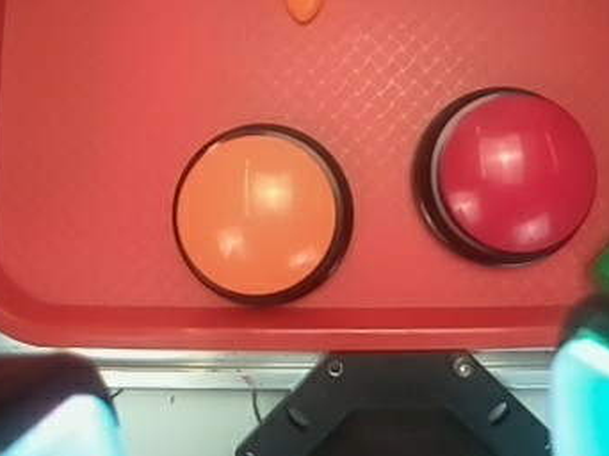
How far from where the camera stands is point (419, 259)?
28.7cm

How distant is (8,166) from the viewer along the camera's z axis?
0.30m

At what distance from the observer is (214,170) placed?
0.26m

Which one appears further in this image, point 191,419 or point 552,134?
point 191,419

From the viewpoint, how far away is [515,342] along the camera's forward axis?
0.896ft

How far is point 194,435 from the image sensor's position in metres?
0.29

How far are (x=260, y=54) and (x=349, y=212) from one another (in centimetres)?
9.2

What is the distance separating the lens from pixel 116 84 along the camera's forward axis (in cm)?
29.3

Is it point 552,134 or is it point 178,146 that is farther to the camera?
point 178,146

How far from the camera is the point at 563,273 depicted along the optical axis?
0.28 meters

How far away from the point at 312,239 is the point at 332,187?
0.02 m

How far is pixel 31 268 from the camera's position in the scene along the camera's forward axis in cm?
29.6

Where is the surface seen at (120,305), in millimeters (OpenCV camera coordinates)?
(-90, 38, 294)

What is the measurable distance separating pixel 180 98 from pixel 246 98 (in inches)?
1.29

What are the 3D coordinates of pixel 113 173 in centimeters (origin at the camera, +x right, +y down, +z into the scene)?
(-9.4, -2.7, 29.3)

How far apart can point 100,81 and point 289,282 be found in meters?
0.14

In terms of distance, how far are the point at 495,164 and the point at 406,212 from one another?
0.05 m

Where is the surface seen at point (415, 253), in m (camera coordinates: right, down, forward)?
(0.054, 0.013, 0.287)

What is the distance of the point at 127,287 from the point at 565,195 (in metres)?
0.21

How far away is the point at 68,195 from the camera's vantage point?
295 millimetres
